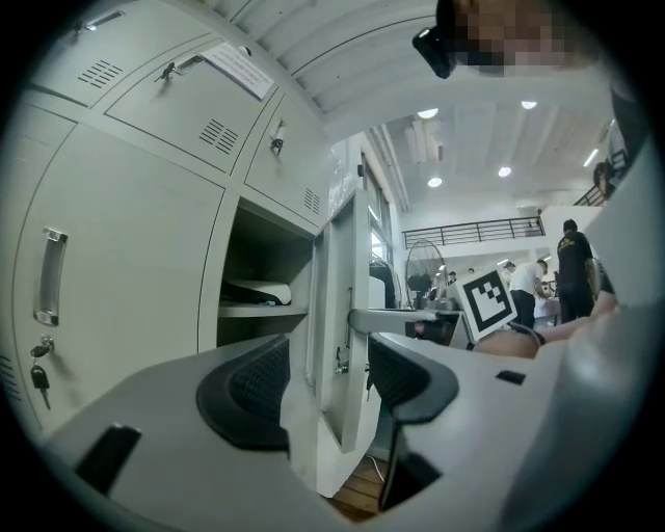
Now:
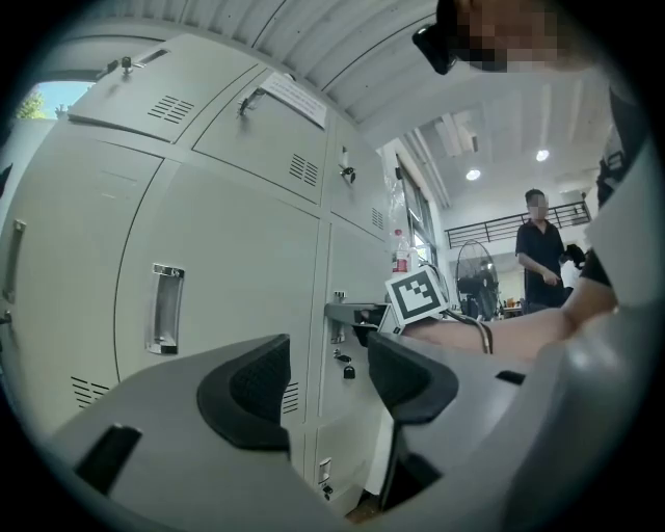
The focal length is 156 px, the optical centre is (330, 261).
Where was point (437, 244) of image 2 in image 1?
[394, 244]
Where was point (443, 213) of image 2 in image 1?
[402, 215]
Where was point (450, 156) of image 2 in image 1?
[415, 162]
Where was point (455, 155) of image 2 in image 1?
[420, 161]
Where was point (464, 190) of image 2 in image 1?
[425, 196]
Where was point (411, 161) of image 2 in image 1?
[377, 162]
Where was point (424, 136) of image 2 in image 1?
[392, 140]
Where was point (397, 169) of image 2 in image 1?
[359, 166]
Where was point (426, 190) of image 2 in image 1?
[388, 192]
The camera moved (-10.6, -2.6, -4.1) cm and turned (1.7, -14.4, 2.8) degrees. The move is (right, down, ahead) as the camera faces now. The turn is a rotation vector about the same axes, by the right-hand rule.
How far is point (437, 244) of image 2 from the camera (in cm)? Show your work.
Match in image 1: (394, 244)
Lens distortion: too large to triangulate
Depth by eye ≈ 483.1 cm
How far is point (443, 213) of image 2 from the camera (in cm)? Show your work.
Match in image 1: (402, 215)
Lens distortion: too large to triangulate
Depth by eye ≈ 542.6 cm
